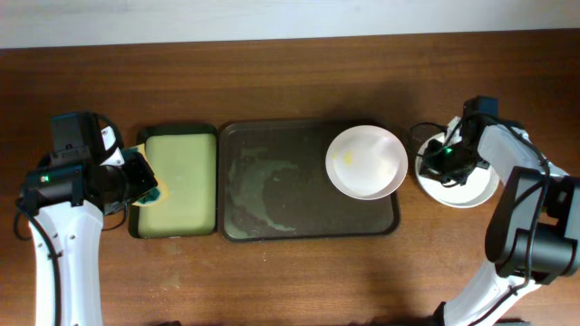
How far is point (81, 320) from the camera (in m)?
0.407
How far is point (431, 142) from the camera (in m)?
0.864
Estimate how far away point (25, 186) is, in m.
0.470
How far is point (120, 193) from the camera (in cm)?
60.4
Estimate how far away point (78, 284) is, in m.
0.422
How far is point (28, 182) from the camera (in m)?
0.472
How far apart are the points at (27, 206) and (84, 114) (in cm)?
15.2
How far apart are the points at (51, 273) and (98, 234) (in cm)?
7.0
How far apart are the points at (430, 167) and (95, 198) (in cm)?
63.1
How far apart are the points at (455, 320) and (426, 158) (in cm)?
32.6
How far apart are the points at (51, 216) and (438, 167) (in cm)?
69.5
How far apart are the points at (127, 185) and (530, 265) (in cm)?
55.6
